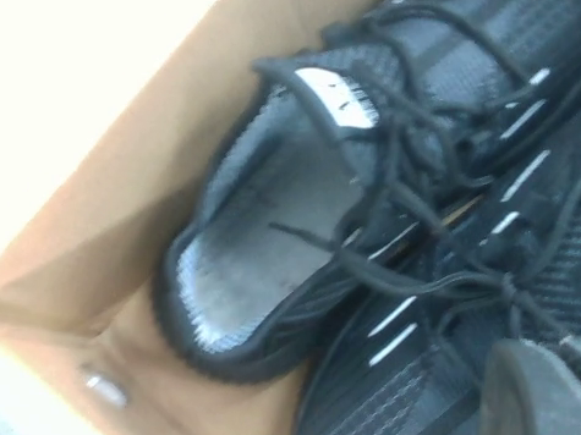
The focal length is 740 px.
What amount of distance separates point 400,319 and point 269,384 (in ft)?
0.257

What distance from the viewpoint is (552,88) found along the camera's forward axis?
324mm

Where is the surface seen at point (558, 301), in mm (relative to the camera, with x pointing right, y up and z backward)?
(95, -30, -270)

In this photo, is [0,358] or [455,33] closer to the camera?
[0,358]

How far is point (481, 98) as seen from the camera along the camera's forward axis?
12.19 inches

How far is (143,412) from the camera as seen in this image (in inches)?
13.01

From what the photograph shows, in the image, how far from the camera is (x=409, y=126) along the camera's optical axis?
0.287 meters

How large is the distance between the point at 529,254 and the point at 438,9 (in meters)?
0.112

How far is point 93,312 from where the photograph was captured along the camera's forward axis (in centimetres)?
35.0

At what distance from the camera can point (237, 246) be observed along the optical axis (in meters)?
0.337

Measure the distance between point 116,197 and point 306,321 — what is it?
3.63 inches

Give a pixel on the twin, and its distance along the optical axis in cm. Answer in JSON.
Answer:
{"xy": [448, 354], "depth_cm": 29.2}

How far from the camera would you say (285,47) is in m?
0.323

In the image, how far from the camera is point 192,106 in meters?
0.295

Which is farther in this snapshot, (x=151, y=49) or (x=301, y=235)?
(x=301, y=235)

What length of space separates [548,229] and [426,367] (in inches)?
2.78

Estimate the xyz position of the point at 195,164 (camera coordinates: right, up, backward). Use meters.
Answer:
(-0.042, 0.023, -0.323)

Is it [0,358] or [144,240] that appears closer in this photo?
[0,358]
